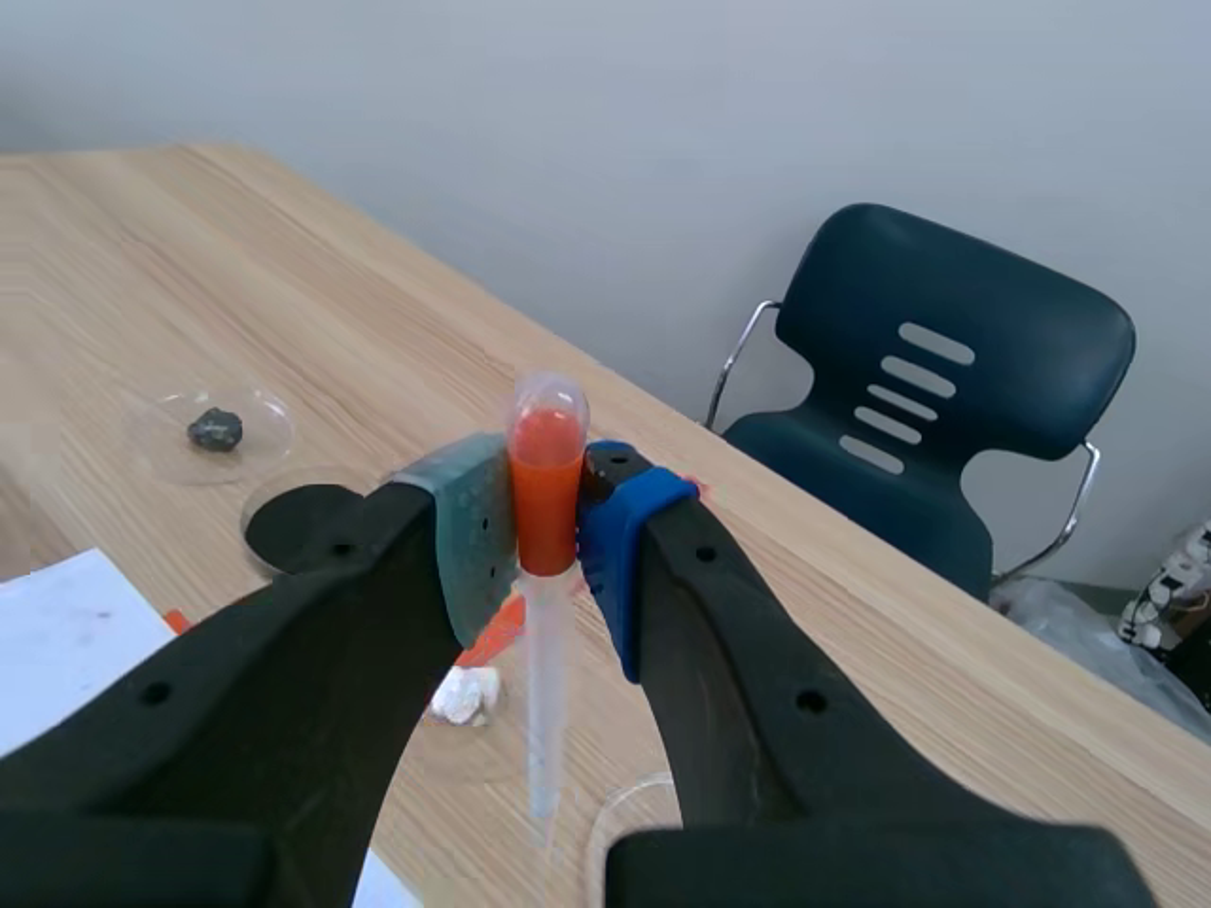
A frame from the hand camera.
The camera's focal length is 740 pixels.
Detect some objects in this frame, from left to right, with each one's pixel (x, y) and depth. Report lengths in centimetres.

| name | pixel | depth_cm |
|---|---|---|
| white paper sheet | [74, 627] | 33.6 |
| clear petri dish | [159, 441] | 43.9 |
| dark gray rock | [216, 430] | 43.9 |
| black round disc | [279, 530] | 40.8 |
| clear petri dish | [280, 519] | 41.6 |
| white crumpled clump | [464, 697] | 34.7 |
| clear petri dish | [651, 803] | 34.1 |
| dark green chair | [930, 349] | 105.5 |
| clear plastic bag | [1053, 613] | 153.2 |

